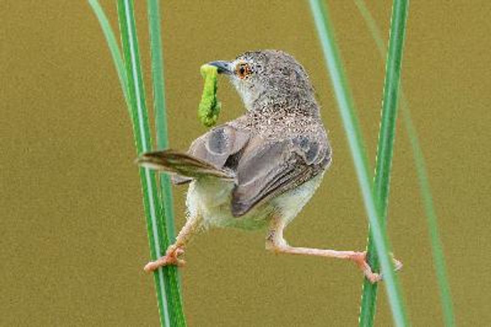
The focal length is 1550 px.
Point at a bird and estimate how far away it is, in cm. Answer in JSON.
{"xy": [255, 160], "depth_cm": 39.6}
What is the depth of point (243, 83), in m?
0.459
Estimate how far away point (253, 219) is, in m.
0.406
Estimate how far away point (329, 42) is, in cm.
28.8
